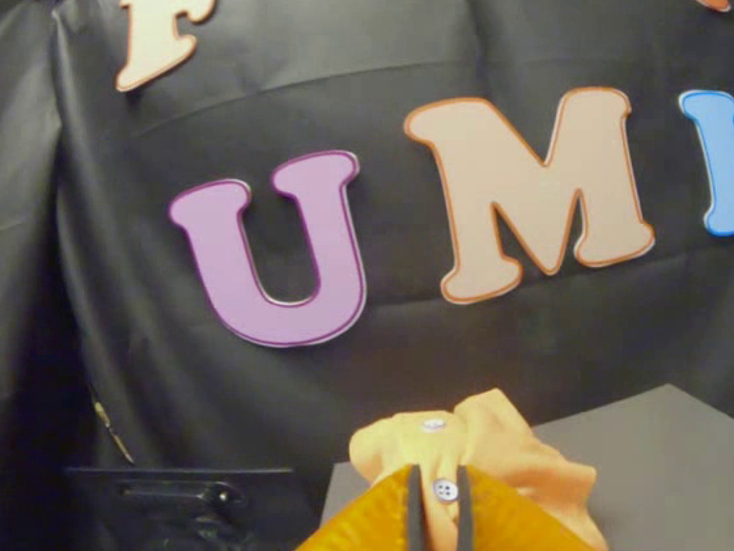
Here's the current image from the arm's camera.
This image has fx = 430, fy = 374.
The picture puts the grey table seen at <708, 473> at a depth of 20 cm.
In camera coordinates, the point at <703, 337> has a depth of 54 cm.
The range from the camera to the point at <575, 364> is 57 cm.
